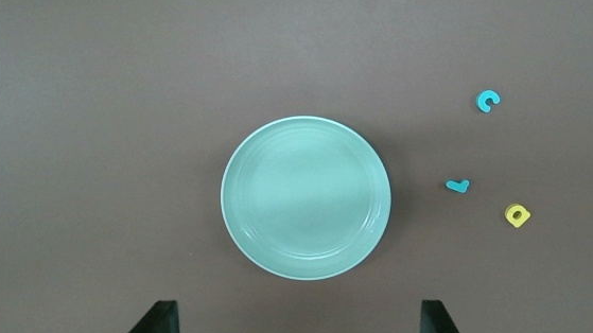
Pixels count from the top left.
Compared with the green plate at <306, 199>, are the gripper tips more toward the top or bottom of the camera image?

bottom

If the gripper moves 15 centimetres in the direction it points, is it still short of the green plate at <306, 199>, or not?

yes

